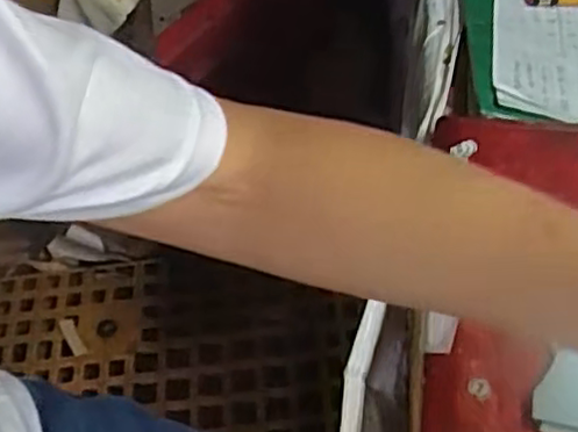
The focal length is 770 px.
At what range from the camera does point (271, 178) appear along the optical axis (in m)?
0.287

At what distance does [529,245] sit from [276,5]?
1176mm

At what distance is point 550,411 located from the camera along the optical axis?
1.068 feet

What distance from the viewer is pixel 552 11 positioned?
0.515 metres

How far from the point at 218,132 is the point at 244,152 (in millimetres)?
16

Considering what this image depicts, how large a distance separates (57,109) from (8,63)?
0.018 m

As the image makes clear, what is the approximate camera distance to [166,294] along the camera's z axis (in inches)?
46.23

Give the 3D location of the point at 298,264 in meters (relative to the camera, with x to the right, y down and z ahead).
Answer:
(0.004, 0.019, 0.302)

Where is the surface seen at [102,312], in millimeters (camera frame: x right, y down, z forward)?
(-266, 139, 1165)

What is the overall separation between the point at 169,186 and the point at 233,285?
2.978 feet

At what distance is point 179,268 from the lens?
1192 millimetres

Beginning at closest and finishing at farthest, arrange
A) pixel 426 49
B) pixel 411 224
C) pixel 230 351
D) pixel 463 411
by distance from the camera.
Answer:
pixel 411 224
pixel 463 411
pixel 426 49
pixel 230 351

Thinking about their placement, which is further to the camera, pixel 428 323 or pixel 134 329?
pixel 134 329

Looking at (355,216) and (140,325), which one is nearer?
(355,216)

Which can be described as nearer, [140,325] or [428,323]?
[428,323]

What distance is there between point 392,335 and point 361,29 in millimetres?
945

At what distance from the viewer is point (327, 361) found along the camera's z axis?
43.02 inches

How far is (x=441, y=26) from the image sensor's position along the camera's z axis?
520mm

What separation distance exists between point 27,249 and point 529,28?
3.269 ft

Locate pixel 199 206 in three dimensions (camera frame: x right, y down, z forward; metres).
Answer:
(-0.032, -0.004, 0.288)

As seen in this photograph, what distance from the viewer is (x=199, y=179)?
277 mm

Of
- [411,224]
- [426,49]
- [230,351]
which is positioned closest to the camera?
[411,224]

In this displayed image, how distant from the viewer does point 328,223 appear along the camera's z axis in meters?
0.282
